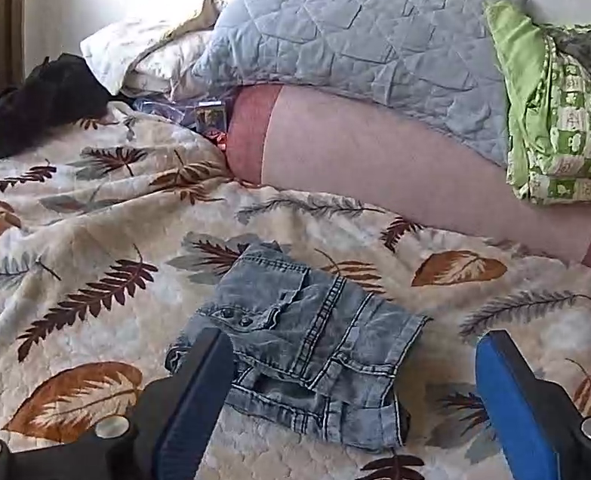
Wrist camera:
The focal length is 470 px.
### Less than 50 in between the lens and the spot at (53, 202)?
Yes.

### What's the camera's distance to the spot at (195, 74) (inches)? Just the number.
32.5

### For my depth test, please say which of the spot at (564, 469) and the spot at (455, 33) is the farther object.
spot at (455, 33)

### How far back from the lens is the spot at (93, 451) (inches)? Just the number.
2.9

### I want to know how far the spot at (195, 74) is from the spot at (93, 451). I need it in inches. Just the number.
33.2

### What distance is the spot at (500, 81) from the camera at (inches)? Just the number.
26.2

### Does the spot at (461, 97) lie beyond 16 in of the camera?
Yes.

### How distant is the spot at (564, 469) from the spot at (461, 97) (inches)? Just the number.
28.0

